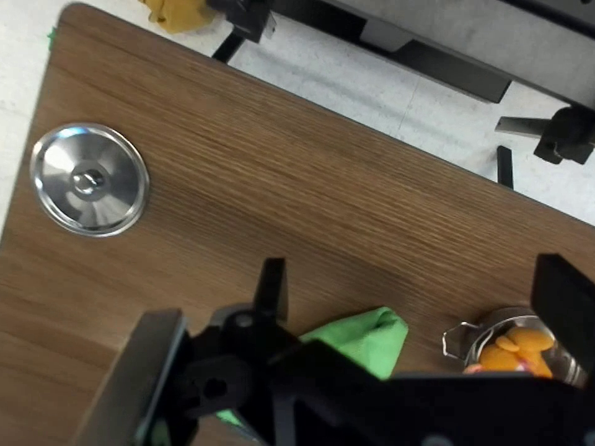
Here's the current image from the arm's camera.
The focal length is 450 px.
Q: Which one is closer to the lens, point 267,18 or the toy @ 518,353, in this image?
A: Point 267,18
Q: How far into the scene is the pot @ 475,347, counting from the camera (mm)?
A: 407 mm
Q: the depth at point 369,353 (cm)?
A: 39.6 cm
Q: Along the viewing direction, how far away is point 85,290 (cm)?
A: 43.2 cm
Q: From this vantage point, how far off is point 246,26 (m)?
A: 0.324 m
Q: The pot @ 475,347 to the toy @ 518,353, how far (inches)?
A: 1.5 in
